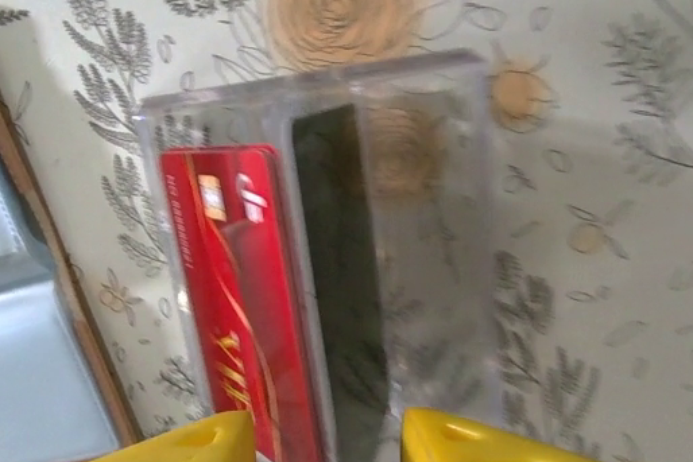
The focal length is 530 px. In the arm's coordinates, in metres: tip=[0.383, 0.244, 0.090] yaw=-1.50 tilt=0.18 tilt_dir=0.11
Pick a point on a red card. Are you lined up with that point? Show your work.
Red card: pixel (240, 302)
Where the gripper would land: (327, 368)
Gap right in the image ≈ -0.020 m
Gap up in the image ≈ 0.009 m
Image right, in the arm's axes = (cos(yaw), sin(yaw)) = (cos(-1.50), sin(-1.50)) = (0.071, -0.997)
Image up, in the arm's axes = (-sin(yaw), cos(yaw)) = (0.997, 0.071)
Move = gap right × image right + gap up × image up = -0.020 × (0.071, -0.997) + 0.009 × (0.997, 0.071) = (0.008, 0.021) m
Goal = tip + move = (0.383, 0.244) + (0.008, 0.021) = (0.391, 0.265) m
Length of the move = √(0.008² + 0.021²) = 0.022 m
Lined up (within 0.02 m)? 0.022 ≥ 0.02, so no
